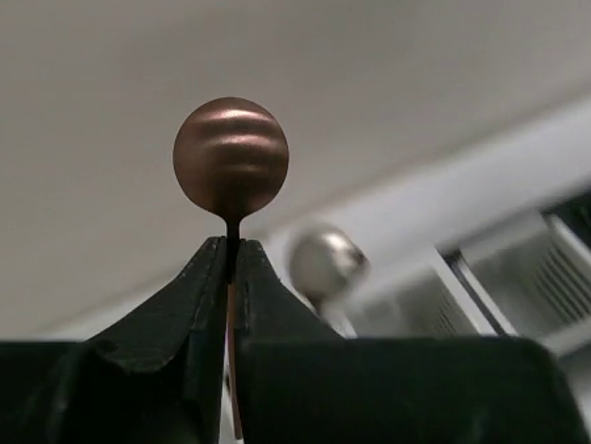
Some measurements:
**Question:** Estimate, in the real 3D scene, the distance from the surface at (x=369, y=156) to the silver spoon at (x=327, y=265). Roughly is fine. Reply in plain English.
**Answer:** 23 cm

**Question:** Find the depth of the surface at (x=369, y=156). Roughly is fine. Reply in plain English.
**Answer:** 54 cm or so.

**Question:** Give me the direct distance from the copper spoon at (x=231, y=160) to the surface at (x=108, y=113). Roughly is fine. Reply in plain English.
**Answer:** Roughly 26 cm.

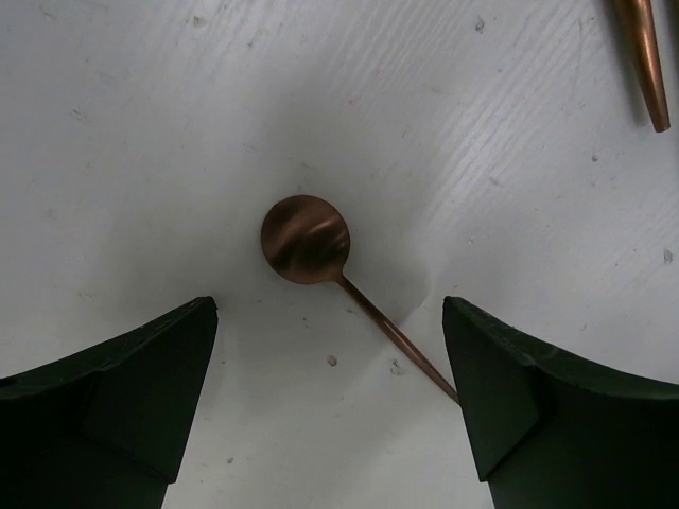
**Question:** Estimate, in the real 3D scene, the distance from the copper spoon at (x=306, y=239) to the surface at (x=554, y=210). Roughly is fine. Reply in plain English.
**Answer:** 9 cm

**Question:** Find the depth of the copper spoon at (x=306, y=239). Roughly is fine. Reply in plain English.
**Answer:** 14 cm or so.

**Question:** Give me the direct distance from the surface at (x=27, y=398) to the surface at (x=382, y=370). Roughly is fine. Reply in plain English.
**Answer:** Roughly 13 cm.

